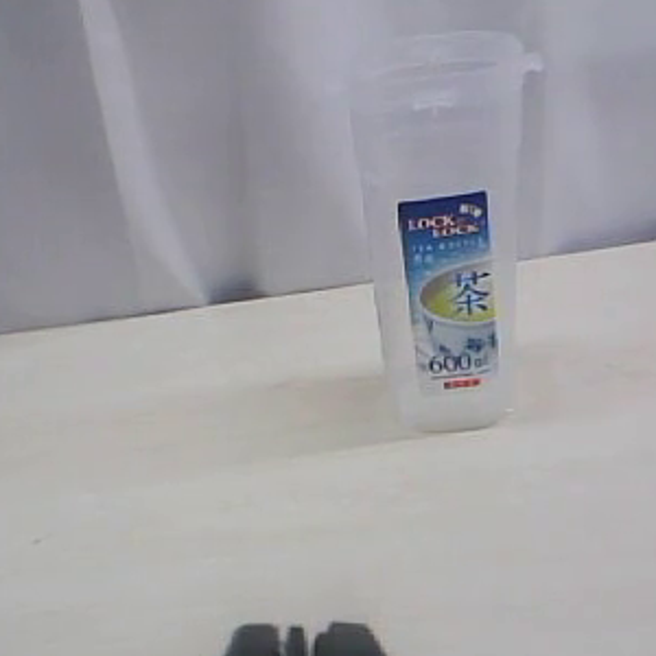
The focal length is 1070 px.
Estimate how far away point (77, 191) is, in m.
0.630
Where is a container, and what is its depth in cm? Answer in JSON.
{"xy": [453, 252], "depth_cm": 47.1}
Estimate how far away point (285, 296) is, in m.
0.682
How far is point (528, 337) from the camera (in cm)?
59.6
